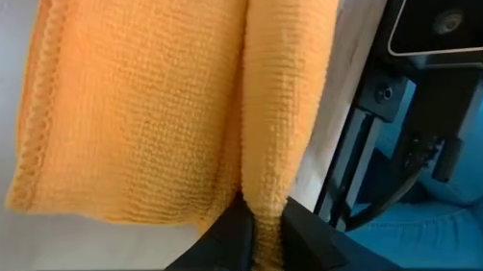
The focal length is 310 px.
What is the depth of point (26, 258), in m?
0.096
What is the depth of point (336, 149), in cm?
13.1
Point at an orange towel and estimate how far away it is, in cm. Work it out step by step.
Pixel: (178, 61)
Edges: (26, 71), (310, 128)
Size in pixels = √((310 - 26)² + (128 - 71)²) = 290 px
Actual size ≈ 8.4 cm
Depth = focal length × actual size / size in pixels = 310 × 8.4 / 290 = 9.0 cm
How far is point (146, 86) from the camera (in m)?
0.097
